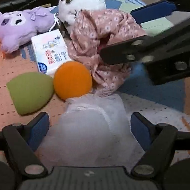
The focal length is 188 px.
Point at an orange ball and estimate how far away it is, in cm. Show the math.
Location: (73, 80)
Edge pixels: (53, 84), (90, 74)
Span in pixels = √((90 − 53)² + (84 − 74)²) = 38 px
Actual span ≈ 3.7 cm
Depth = focal length × actual span ÷ span in pixels = 188 × 3.7 ÷ 38 = 18.3 cm
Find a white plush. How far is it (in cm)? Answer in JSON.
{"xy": [82, 2], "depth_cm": 22.6}
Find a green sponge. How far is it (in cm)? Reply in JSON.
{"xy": [29, 92], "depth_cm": 16.8}
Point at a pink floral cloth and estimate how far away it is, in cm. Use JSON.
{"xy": [103, 37], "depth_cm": 18.6}
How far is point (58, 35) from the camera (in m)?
0.246
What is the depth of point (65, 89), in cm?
17.4
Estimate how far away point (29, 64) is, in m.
0.234
